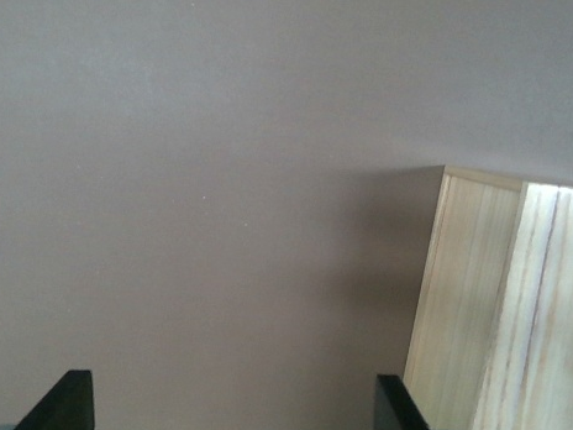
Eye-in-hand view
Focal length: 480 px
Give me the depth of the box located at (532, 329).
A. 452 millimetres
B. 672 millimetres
A

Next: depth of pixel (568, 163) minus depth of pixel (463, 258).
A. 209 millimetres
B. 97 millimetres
B

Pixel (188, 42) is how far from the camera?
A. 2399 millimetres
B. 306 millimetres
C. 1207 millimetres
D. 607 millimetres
D

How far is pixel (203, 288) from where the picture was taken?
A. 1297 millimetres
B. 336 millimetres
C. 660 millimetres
C

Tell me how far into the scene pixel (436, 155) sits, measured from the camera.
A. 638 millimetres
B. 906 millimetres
A

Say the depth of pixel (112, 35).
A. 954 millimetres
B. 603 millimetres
B

